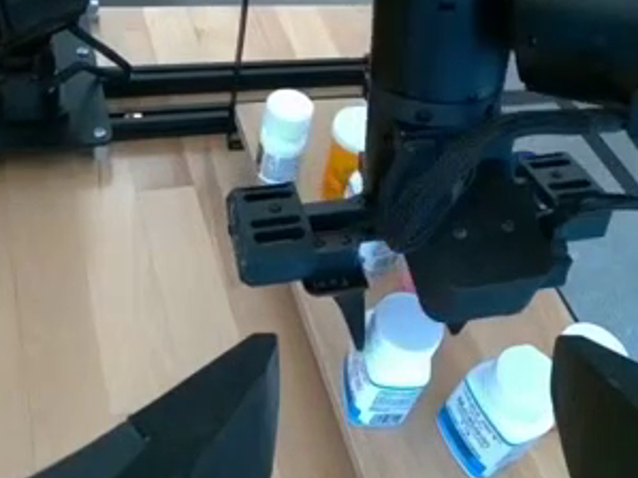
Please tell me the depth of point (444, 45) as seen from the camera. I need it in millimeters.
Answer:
260mm.
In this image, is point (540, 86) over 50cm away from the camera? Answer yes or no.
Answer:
No.
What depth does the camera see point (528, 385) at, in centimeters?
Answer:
36.2cm.
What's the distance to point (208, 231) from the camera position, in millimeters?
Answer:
557mm.
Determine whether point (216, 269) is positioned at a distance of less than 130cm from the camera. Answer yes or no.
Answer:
Yes.
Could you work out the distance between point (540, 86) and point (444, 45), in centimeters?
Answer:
3.9cm.
